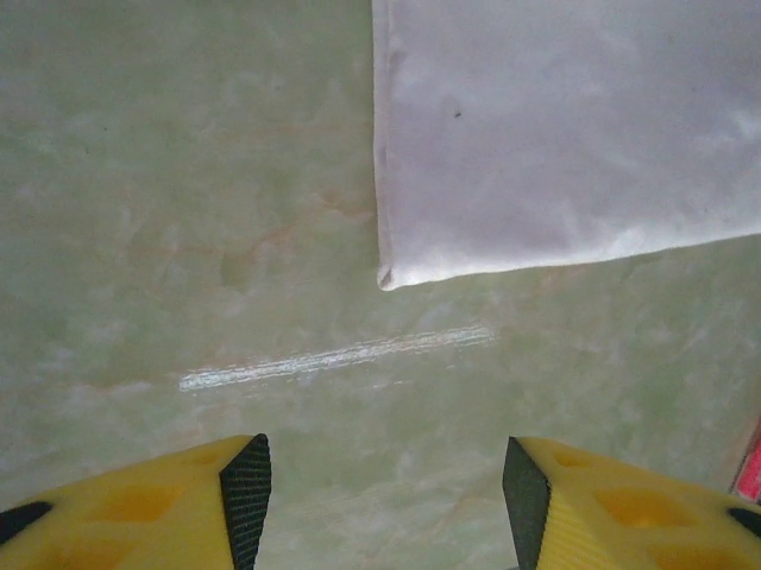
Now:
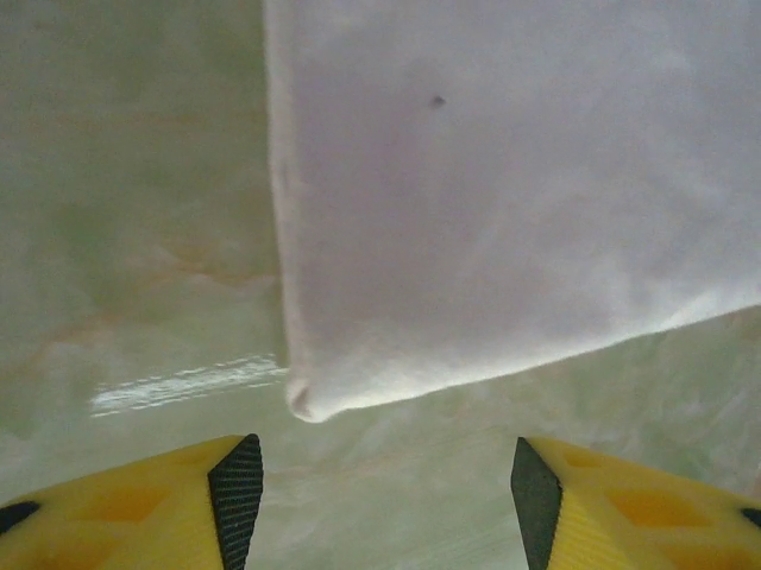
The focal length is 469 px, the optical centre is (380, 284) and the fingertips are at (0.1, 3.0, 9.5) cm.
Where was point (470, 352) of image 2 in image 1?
[479, 249]
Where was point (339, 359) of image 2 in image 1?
[407, 242]
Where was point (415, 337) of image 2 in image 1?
[448, 238]
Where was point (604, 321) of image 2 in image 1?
[564, 241]
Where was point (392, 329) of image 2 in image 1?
[435, 229]
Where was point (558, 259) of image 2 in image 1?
[529, 200]
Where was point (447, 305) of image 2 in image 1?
[465, 220]
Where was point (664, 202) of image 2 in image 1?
[597, 170]
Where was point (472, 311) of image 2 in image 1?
[479, 225]
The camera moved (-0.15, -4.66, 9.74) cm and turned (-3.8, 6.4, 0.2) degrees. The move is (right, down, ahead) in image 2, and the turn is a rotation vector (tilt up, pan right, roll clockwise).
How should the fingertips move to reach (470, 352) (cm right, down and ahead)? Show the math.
Same point in image 1: (479, 249)
Lens distortion: small
With the camera's turn undone = (479, 249) rotated by (3.8, -6.4, -0.2) degrees = (426, 218)
Parallax in y = 218 - 352 = -134 px
Pixels from centre = 218 - 284 = -66 px
Depth = (focal length * move down - pixels from centre * move ahead) / parallax = (469 * (-4.66) - (-66) * 9.74) / (-134) = (-2185.54 - (-642.84)) / (-134) = -1542.7 / (-134) = 11.5 cm
Right of the camera = (x - centre x) * depth / focal length = (470 - 380) * 11.5 / 469 = 2.2 cm
Down from the camera = (y - centre y) * depth / focal length = (352 - 284) * 11.5 / 469 = 1.7 cm
From the fingertips = (right, down, depth) - fingertips = (2.2, 1.7, 11.5) - (0.1, 3.0, 9.5) = (2.1, -1.3, 2.0) cm
Would the fingertips close on that exact spot? no
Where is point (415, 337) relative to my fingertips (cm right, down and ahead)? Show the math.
Same point in image 1: (448, 238)
Lens distortion: small
With the camera's turn undone = (448, 238) rotated by (3.8, -6.4, -0.2) degrees = (395, 207)
Parallax in y = 207 - 337 = -130 px
Pixels from centre = 207 - 284 = -77 px
Depth = (focal length * move down - pixels from centre * move ahead) / parallax = (469 * (-4.66) - (-77) * 9.74) / (-130) = (-2185.54 - (-749.98)) / (-130) = -1435.56 / (-130) = 11.0 cm
Right of the camera = (x - centre x) * depth / focal length = (415 - 380) * 11.0 / 469 = 0.8 cm
Down from the camera = (y - centre y) * depth / focal length = (337 - 284) * 11.0 / 469 = 1.2 cm
From the fingertips = (right, down, depth) - fingertips = (0.8, 1.2, 11.0) - (0.1, 3.0, 9.5) = (0.7, -1.8, 1.5) cm
Would the fingertips close on that exact spot? no
